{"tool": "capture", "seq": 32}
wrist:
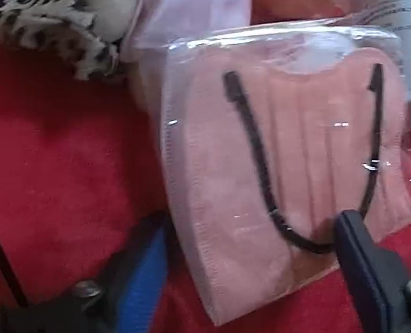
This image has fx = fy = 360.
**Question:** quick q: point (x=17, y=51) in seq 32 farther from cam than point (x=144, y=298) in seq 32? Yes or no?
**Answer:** Yes.

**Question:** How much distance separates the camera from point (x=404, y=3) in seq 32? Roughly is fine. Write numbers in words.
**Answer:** Five inches.

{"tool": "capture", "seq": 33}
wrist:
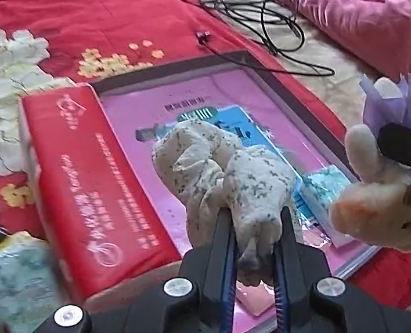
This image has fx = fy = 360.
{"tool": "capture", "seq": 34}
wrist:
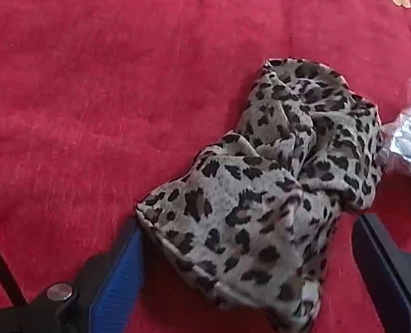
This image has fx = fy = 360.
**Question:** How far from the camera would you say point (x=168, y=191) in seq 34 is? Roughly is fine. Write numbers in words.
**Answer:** Five inches.

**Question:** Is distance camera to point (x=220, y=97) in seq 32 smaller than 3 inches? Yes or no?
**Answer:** No.

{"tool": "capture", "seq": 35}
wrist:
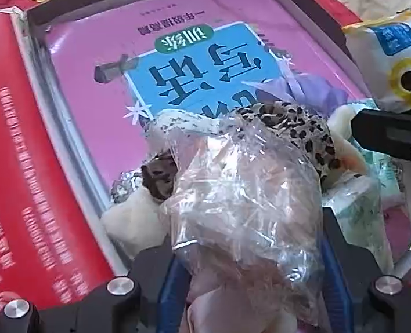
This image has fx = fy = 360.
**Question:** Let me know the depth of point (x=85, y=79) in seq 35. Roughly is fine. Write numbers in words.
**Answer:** Ten inches.

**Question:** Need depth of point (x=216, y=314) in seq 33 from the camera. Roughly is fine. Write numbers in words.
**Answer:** Three inches.

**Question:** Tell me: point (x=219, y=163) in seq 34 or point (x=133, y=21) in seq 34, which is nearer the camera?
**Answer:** Point (x=219, y=163) in seq 34.

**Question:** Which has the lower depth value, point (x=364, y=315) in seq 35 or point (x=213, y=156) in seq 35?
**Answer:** Point (x=364, y=315) in seq 35.

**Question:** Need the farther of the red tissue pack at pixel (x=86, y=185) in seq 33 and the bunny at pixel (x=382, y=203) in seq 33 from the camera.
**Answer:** The red tissue pack.

